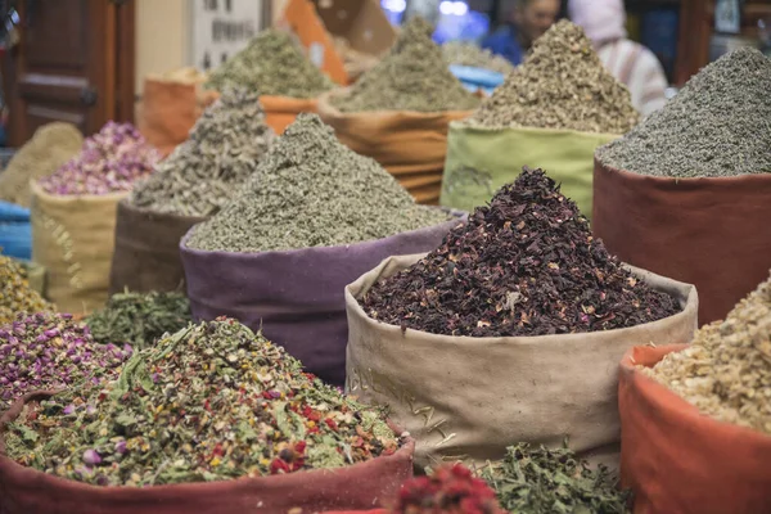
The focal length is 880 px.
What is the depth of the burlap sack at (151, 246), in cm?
223.6
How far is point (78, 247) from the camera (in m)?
2.619
